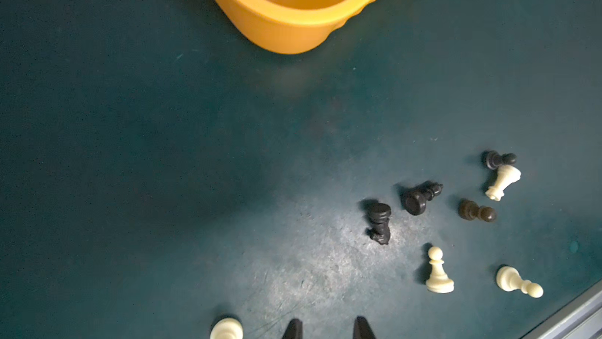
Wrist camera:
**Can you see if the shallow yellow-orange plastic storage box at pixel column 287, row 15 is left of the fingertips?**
yep

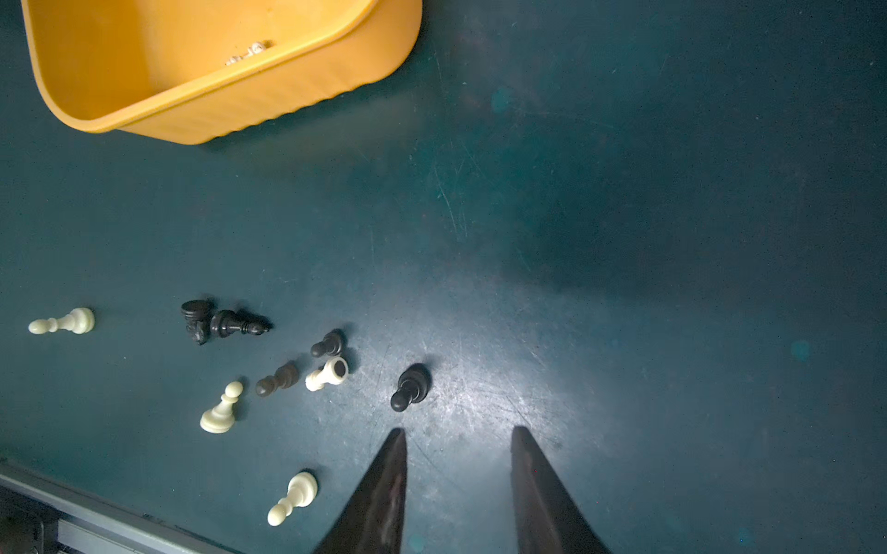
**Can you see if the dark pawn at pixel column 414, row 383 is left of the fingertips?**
yep

